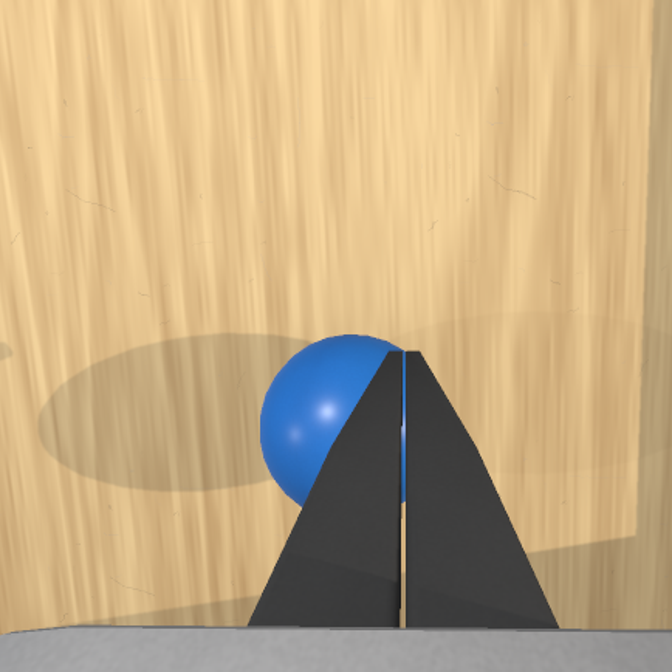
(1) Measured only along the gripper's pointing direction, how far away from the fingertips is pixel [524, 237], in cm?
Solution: about 9.1cm
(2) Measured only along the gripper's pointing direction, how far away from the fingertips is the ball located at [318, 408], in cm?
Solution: about 1.6cm
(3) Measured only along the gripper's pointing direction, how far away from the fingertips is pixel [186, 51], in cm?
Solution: about 11.2cm
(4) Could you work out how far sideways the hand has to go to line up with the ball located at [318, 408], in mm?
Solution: 27mm to the left
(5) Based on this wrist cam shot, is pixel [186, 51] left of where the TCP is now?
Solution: yes
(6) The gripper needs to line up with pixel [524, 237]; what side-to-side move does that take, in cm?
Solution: 4.9cm to the right
